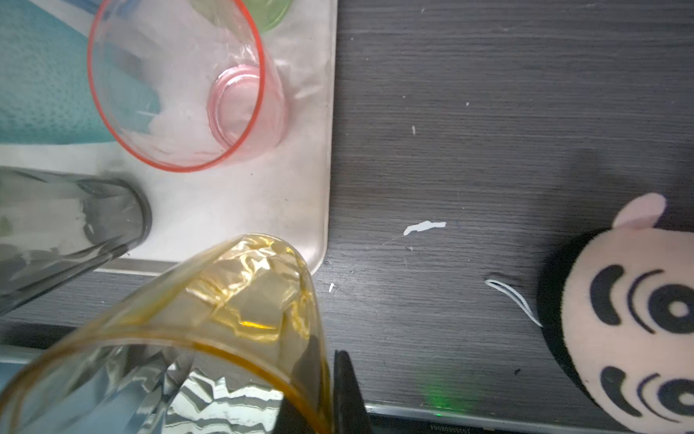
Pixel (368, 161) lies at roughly 21.0 centimetres from the camera.
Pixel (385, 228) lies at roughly 21.8 centimetres from the camera.
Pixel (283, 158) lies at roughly 21.2 centimetres from the camera.
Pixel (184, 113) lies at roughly 21.0 centimetres from the camera.
